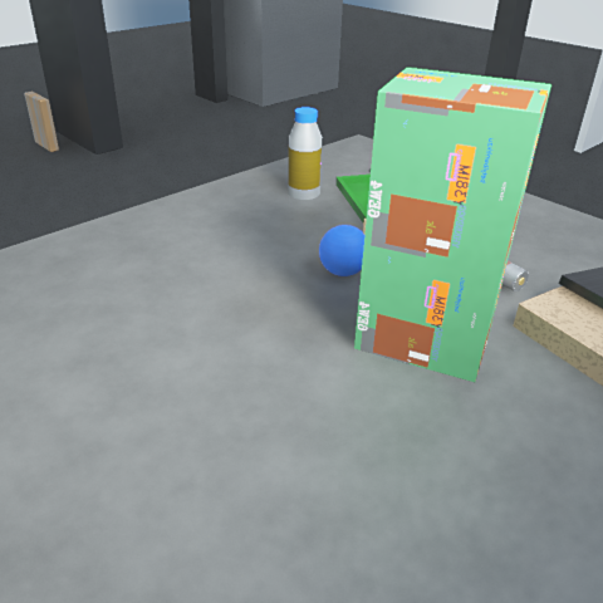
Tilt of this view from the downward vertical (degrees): 56°
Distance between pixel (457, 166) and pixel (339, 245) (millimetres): 225 millimeters
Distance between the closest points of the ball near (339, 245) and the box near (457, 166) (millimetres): 49 millimeters
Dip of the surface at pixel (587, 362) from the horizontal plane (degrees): 90°
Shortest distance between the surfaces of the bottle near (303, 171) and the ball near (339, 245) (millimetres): 174 millimeters
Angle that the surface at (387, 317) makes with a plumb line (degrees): 0°
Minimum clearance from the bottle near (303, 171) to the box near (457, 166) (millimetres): 279 millimeters
